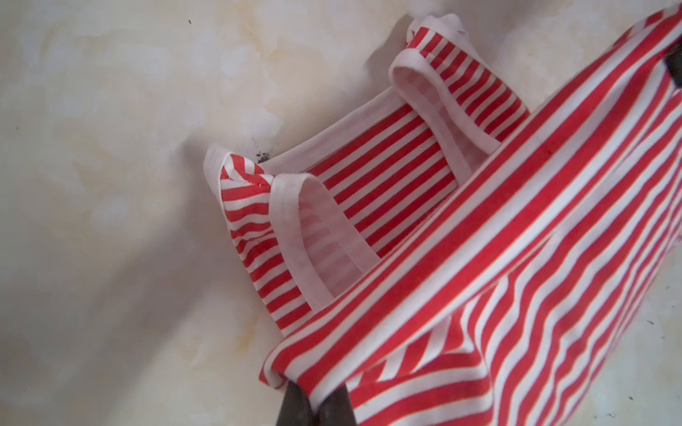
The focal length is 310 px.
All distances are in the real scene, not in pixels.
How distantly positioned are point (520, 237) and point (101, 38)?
0.202 metres

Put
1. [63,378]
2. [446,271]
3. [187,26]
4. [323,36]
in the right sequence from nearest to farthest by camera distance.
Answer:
[446,271] < [63,378] < [187,26] < [323,36]

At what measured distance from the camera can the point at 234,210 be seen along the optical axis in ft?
0.482

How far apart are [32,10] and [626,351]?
0.397m

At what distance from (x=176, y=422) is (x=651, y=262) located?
0.849 ft

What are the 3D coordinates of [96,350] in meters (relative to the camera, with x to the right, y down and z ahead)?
(-0.112, 0.059, 0.134)

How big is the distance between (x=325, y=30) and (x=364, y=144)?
0.069m

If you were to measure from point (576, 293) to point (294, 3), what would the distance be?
210 millimetres

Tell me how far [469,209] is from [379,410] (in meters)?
0.070

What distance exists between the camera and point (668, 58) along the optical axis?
13.5cm

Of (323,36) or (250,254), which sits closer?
(250,254)

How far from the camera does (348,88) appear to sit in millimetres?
186

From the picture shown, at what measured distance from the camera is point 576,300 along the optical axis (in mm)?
171

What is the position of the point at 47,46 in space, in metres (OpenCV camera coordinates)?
(-0.144, -0.076, 0.138)

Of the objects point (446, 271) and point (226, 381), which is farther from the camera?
point (226, 381)

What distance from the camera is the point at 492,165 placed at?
0.113 meters

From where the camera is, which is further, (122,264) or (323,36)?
(323,36)

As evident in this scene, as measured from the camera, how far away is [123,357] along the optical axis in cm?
13.7

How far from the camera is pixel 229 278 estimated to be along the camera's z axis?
15.5cm

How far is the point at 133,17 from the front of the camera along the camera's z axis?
15.2cm

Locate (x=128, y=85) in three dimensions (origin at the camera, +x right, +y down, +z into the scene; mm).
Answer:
(-108, -61, 148)

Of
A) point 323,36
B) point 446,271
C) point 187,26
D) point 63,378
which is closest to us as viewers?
point 446,271

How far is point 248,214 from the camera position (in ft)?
0.489
